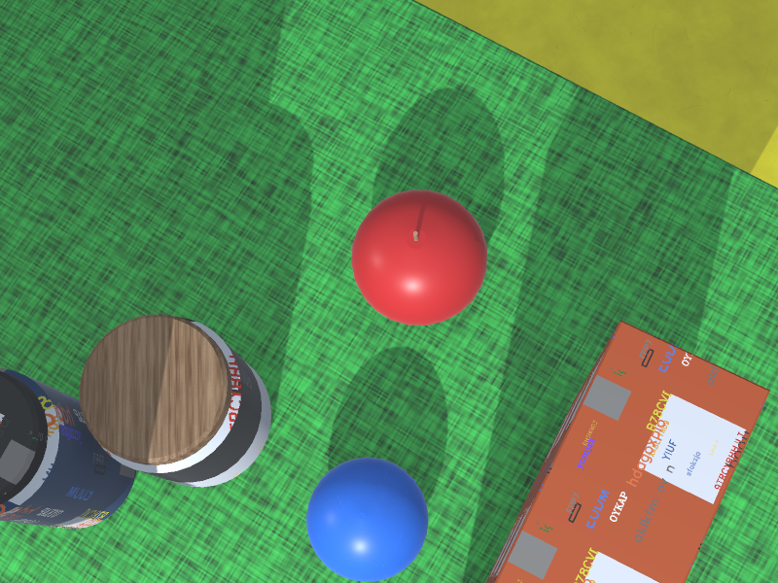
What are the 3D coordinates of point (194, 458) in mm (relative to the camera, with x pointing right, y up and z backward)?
(-98, -84, -546)

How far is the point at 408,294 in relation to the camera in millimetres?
594

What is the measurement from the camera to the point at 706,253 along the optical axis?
2.138ft

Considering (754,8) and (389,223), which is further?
(754,8)

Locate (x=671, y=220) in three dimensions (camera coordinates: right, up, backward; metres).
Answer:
(0.172, 0.043, -0.658)

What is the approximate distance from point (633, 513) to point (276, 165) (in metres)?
0.358

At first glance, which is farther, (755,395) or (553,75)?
(553,75)

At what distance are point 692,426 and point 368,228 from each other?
0.243 meters

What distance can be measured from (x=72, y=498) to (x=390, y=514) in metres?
0.164

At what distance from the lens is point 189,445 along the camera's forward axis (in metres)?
0.530

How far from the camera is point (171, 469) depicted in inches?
21.51

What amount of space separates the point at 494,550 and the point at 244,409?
0.168m

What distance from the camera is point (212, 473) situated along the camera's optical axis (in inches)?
23.24

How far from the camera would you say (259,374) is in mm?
652

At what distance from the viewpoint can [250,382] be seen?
0.586 meters

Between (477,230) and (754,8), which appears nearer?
(477,230)

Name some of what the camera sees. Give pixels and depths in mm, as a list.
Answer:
- jar (174, 401): 536 mm

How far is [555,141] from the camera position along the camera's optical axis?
26.64 inches
